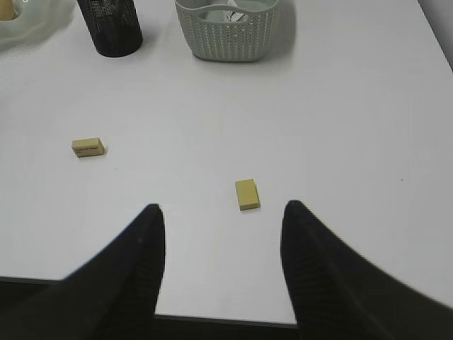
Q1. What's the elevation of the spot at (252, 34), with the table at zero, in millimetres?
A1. approx. 51 mm

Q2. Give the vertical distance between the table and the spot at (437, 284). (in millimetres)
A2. approx. 0 mm

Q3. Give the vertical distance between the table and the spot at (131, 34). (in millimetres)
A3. approx. 24 mm

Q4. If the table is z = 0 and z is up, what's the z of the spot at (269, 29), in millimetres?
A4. approx. 50 mm

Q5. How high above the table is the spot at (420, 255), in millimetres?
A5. approx. 0 mm

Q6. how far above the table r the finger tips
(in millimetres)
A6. approx. 220 mm

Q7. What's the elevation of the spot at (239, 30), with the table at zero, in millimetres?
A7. approx. 58 mm

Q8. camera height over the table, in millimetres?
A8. approx. 332 mm

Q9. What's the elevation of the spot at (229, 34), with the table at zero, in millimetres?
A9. approx. 53 mm

